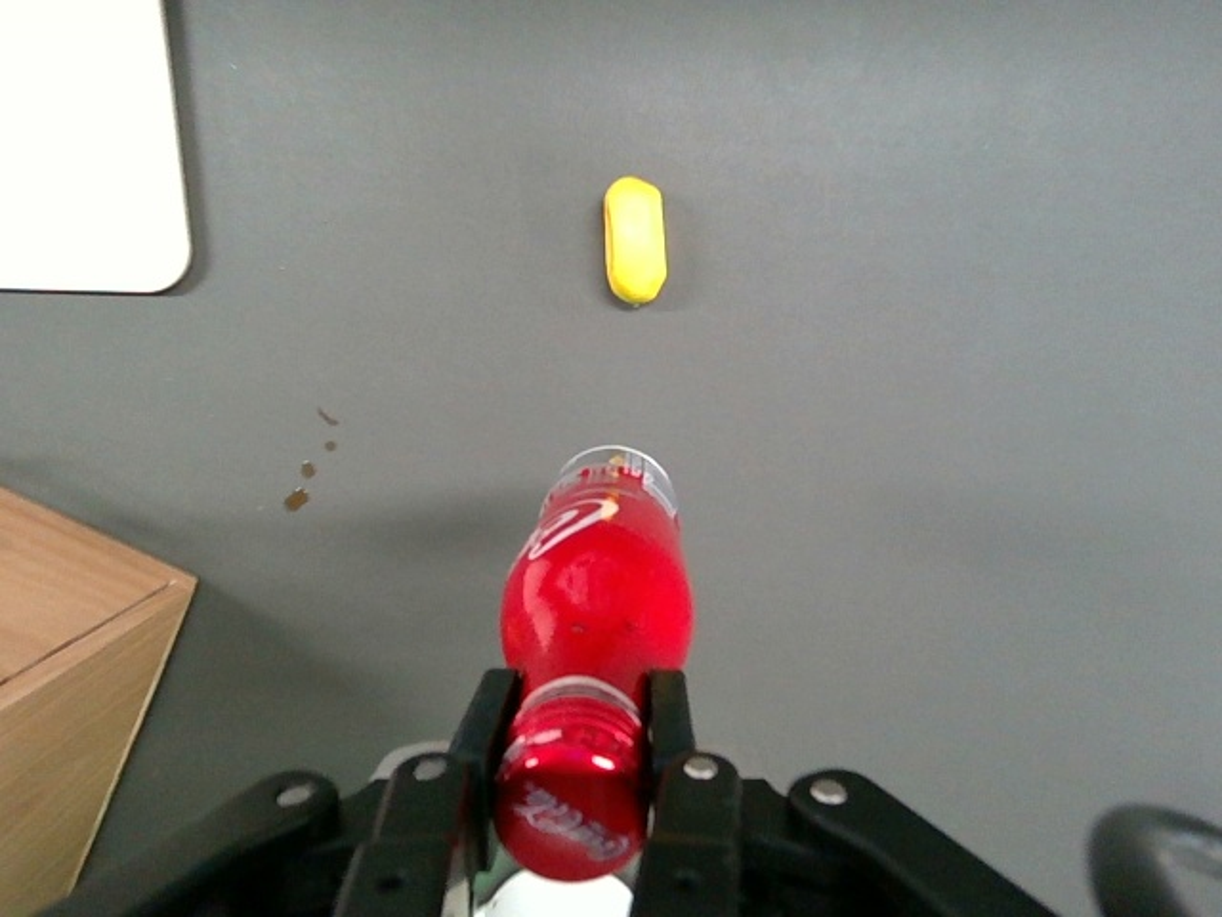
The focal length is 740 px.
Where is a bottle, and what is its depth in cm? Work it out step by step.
Location: (596, 612)
Endpoints: (507, 661), (681, 666)
Size in the image = sqrt((681 - 507)**2 + (666 - 661)**2) = 174 px
Actual size ~ 3.8 cm
Distance = focal length * actual size / size in the image = 740 * 3.8 / 174 = 16.2 cm
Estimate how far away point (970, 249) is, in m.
0.534
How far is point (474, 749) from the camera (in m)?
0.119
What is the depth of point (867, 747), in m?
0.630
